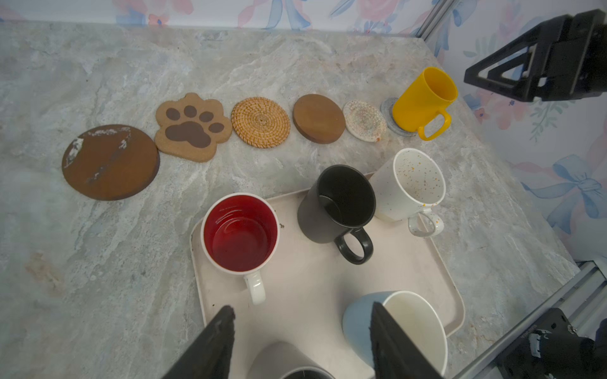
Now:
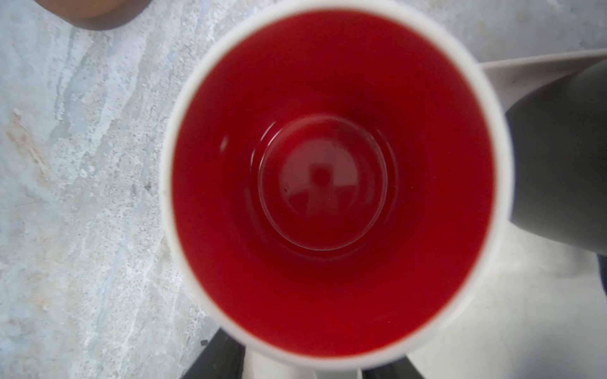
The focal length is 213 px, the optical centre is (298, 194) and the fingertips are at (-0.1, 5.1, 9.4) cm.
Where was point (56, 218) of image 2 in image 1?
[63, 316]
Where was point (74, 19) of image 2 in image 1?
[98, 197]
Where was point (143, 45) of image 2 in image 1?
[142, 203]
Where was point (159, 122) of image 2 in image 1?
[152, 237]
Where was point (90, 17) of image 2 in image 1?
[115, 195]
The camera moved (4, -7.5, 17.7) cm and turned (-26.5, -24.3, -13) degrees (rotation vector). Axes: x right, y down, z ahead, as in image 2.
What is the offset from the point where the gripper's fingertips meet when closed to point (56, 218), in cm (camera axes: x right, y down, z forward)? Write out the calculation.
Match in image 1: (63, 316)
Lens distortion: small
With the camera's turn undone = (63, 316) rotated by (26.5, 24.3, 13) degrees = (210, 162)
Disparity in x = 210 - 56 = 154 px
Pixels from centre = 210 - 298 = -88 px
Depth = (focal length * move right - pixels from centre * move ahead) / disparity = (213 * 4 - (-88) * 17.7) / 154 = (852 - (-1557.6)) / 154 = 2409.6 / 154 = 15.6 cm
Right of the camera ≈ -17.8 cm
Down from the camera ≈ 1.6 cm
Offset = (right, down, depth) - fingertips = (-17.8, 1.6, 15.6) - (-0.1, 5.1, 9.4) = (-17.7, -3.5, 6.2) cm
Between the fingers? no
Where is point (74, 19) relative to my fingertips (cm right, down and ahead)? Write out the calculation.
Match in image 1: (98, 197)
Lens distortion: small
With the camera's turn undone = (98, 197) rotated by (26.5, 24.3, 13) degrees = (225, 71)
Disparity in x = 225 - 74 = 151 px
Pixels from centre = 225 - 298 = -73 px
Depth = (focal length * move right - pixels from centre * move ahead) / disparity = (213 * 4 - (-73) * 17.7) / 151 = (852 - (-1292.1)) / 151 = 2144.1 / 151 = 14.2 cm
Right of the camera ≈ -14.9 cm
Down from the camera ≈ -10.9 cm
Offset = (right, down, depth) - fingertips = (-14.9, -10.9, 14.2) - (-0.1, 5.1, 9.4) = (-14.8, -16.0, 4.8) cm
Between the fingers? no
